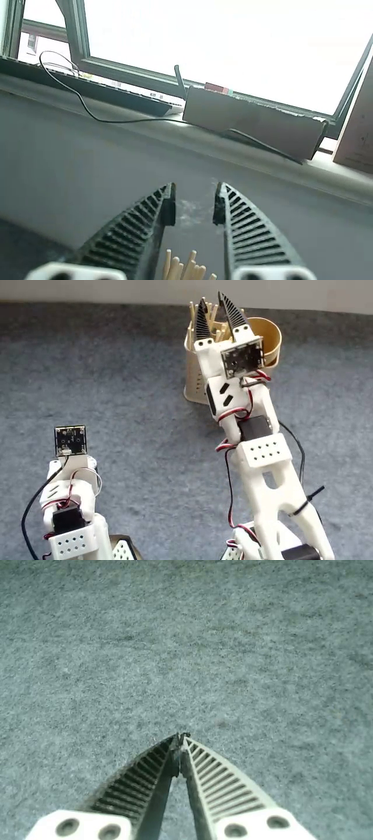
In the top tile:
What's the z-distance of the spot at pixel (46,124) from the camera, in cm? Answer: 46.5cm
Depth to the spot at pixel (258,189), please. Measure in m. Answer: 0.380m
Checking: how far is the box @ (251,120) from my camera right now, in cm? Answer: 34.5cm
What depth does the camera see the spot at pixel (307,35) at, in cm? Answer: 63.1cm
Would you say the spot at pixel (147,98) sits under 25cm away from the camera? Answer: No
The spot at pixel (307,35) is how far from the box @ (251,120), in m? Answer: 0.413m
